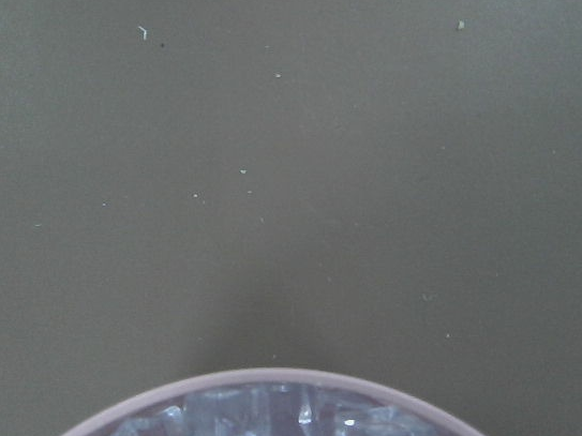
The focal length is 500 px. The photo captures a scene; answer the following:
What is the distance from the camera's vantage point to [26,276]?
231 millimetres

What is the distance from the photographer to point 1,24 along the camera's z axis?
0.245 meters

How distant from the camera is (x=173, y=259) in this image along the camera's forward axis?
232 millimetres

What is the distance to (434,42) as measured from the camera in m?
0.242

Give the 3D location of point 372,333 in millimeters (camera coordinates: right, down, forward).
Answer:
(37, 53, 227)

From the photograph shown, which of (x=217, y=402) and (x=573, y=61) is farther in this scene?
(x=573, y=61)

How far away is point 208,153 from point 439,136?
0.110 metres

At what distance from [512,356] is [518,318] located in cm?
1.7

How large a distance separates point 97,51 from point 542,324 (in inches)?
9.70

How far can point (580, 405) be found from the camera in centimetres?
22.3

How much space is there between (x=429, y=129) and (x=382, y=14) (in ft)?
0.201

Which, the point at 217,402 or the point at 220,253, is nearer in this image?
the point at 217,402

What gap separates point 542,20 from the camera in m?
0.242

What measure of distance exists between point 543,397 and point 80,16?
0.283 metres

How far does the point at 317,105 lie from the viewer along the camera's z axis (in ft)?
0.783

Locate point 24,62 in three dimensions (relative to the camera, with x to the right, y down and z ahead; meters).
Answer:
(-0.130, -0.076, 0.243)

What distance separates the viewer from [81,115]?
23.9 cm

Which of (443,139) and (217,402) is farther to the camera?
(443,139)

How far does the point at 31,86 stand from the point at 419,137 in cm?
18.8

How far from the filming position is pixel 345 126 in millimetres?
237

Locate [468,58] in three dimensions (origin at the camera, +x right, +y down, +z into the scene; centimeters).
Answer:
(8.6, -7.7, 24.1)
